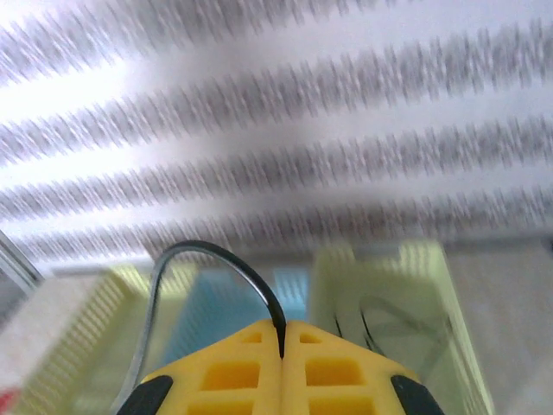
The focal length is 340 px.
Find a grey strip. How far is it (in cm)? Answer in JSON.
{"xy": [460, 65], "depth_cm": 47.0}
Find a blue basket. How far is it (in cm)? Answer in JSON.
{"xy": [221, 306], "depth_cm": 64.9}
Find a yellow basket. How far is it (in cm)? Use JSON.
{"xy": [408, 278], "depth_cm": 60.5}
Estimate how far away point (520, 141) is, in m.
0.52
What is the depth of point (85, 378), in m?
0.59
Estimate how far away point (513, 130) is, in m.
0.52
